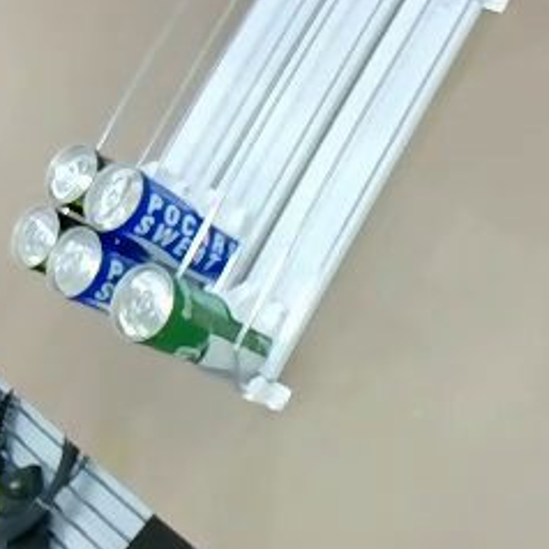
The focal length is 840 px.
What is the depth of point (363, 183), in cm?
63.7
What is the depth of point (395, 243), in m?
0.621
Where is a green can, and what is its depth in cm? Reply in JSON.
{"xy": [167, 312], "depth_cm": 52.3}
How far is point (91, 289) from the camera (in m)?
0.561
